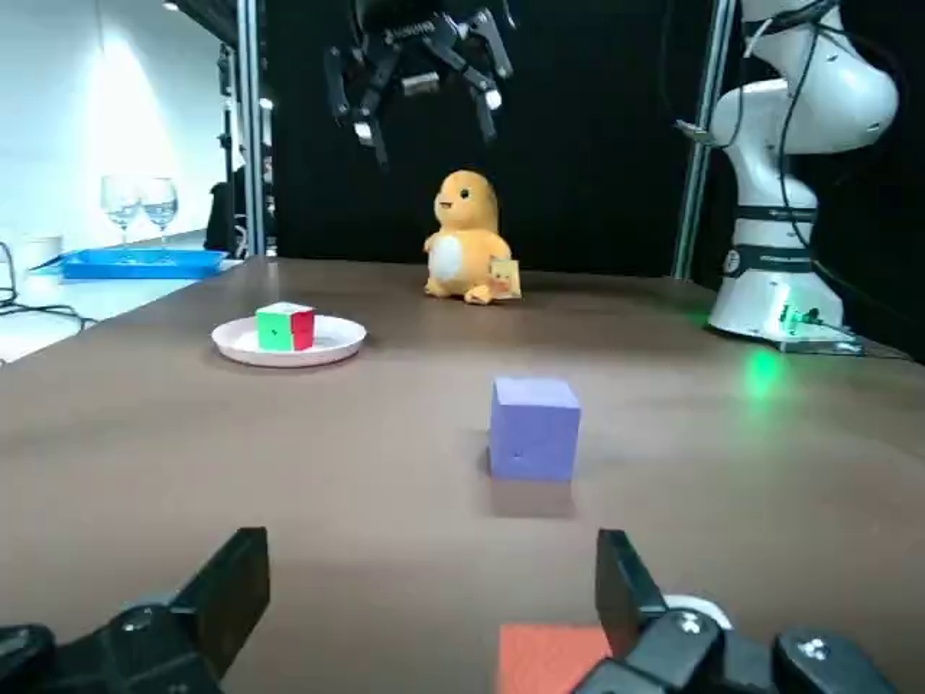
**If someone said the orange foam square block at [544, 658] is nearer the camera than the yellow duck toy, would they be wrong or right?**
right

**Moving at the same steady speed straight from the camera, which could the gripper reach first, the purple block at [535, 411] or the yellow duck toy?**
the purple block

